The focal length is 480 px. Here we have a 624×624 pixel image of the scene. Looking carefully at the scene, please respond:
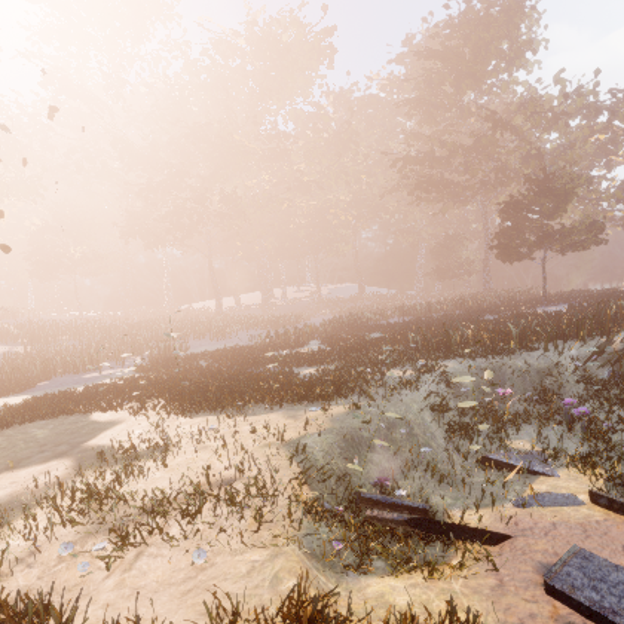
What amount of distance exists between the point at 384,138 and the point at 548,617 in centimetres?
7354

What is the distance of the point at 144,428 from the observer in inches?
479

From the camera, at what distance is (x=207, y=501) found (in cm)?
704

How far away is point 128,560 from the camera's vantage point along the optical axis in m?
6.39

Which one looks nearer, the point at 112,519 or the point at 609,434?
the point at 112,519

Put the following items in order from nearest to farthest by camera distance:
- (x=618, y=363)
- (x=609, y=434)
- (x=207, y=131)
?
(x=609, y=434), (x=618, y=363), (x=207, y=131)

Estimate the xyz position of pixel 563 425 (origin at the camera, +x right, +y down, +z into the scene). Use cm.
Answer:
(590, 272, 1109)

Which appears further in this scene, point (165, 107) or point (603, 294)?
point (165, 107)

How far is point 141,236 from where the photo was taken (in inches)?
1994

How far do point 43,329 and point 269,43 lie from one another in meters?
38.8

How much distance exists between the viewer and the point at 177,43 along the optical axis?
59.5m

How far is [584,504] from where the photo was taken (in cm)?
722

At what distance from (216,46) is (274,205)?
57.0 ft

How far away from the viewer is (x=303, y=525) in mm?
6507

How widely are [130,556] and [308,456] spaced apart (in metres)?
3.32

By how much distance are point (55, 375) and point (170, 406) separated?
53.6 feet

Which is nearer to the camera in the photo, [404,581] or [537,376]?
[404,581]

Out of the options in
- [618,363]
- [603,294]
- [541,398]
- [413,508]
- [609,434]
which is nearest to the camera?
[413,508]

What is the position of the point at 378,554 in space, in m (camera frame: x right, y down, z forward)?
(0.92, 3.42, 6.37)

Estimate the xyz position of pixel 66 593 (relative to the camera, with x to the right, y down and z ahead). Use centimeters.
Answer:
(-342, 392, 615)

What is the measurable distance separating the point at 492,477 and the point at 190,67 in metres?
56.9

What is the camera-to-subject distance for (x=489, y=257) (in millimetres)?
49913

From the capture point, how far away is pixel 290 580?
18.3 feet
